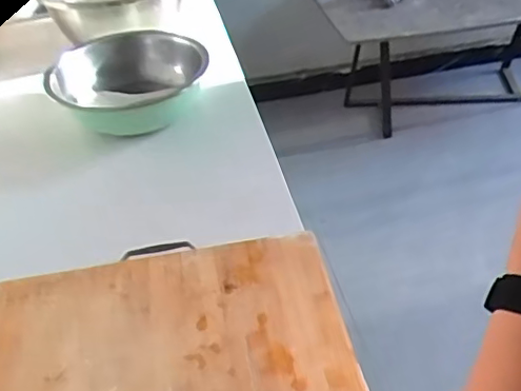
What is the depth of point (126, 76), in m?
0.836
